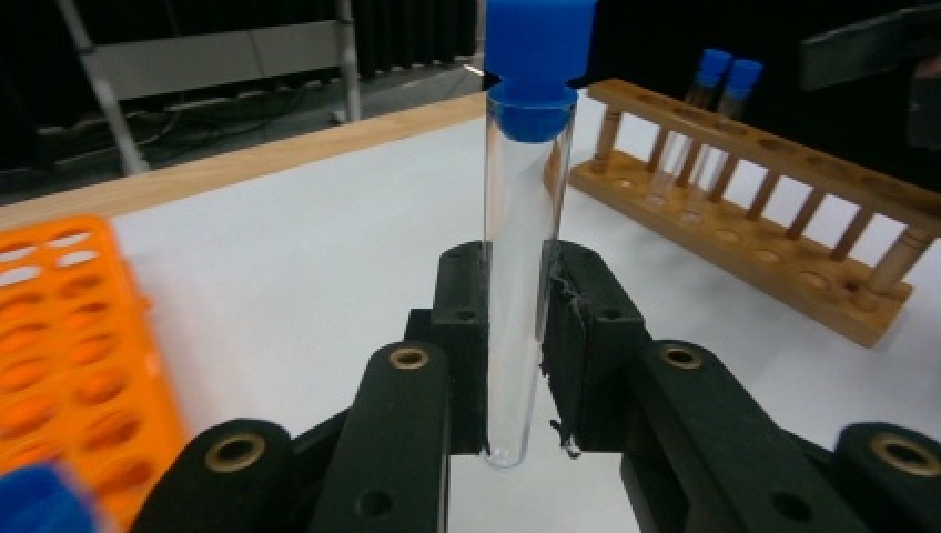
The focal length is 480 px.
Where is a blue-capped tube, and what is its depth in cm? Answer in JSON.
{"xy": [538, 27], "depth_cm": 5.6}
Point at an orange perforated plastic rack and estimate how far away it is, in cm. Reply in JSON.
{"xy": [89, 416], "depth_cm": 17.1}
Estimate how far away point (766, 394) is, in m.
0.258
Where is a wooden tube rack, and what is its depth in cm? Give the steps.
Location: (848, 294)
Edges: (725, 268), (773, 136)
Apparent size = √((773 − 725)² + (268 − 136)²) = 140 px
Real size ≈ 9.0 cm
Distance = focal length × real size ÷ apparent size = 480 × 9.0 ÷ 140 = 30.9 cm
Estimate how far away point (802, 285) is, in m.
0.309
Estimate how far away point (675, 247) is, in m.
0.356
